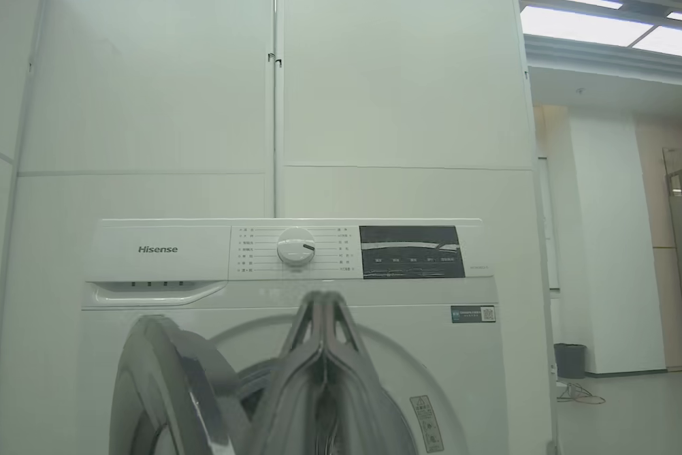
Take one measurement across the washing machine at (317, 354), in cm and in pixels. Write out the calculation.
Physical size ≈ 59.2 cm
Edges: (78, 354), (501, 354)
Size in pixels = 501 - 78 = 423 px
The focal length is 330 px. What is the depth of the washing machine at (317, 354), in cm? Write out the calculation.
Distance = focal length · physical size / size in pixels = 330 · 59.2 / 423 = 46.2 cm
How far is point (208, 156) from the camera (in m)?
1.056
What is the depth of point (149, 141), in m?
1.058
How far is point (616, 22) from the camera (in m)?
2.304
